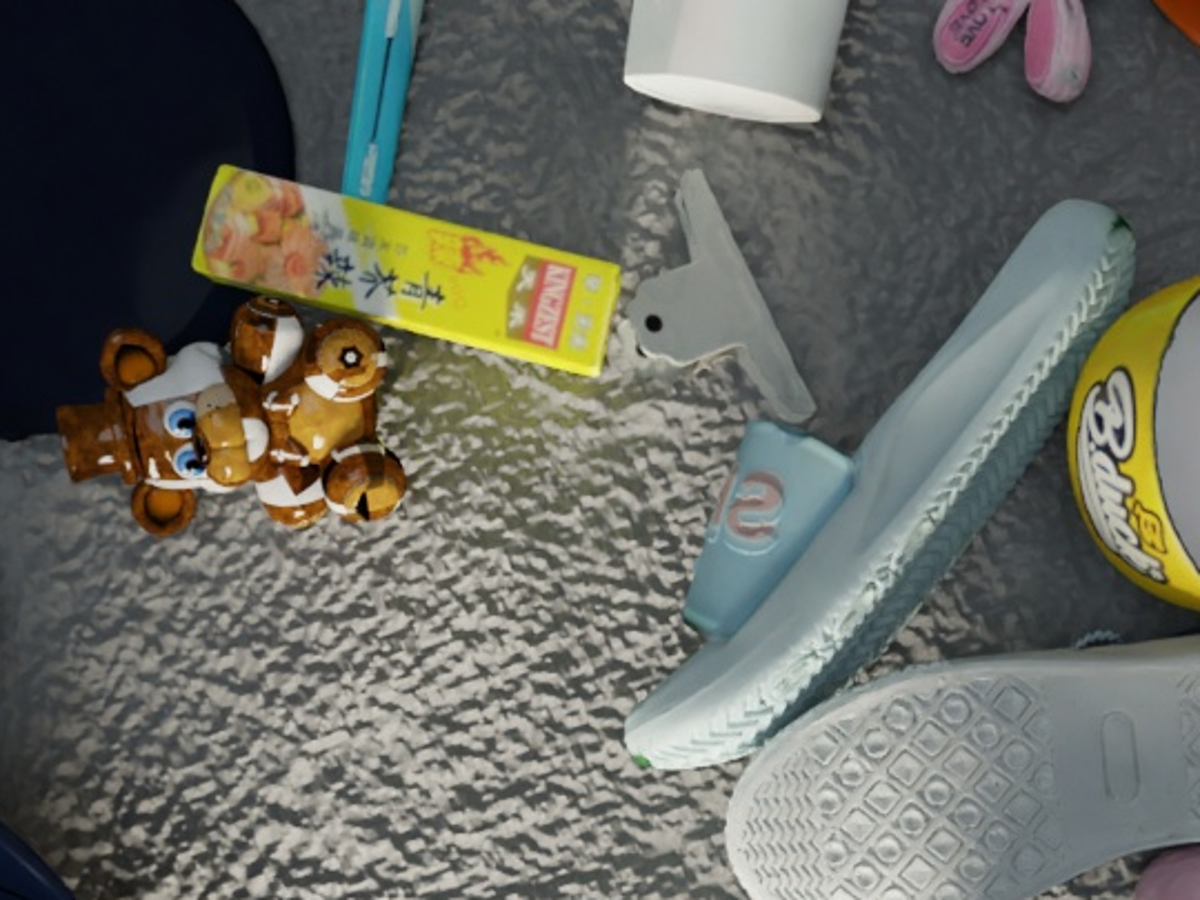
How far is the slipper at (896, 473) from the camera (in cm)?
69.9
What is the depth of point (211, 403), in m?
0.693
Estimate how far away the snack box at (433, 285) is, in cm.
73.7
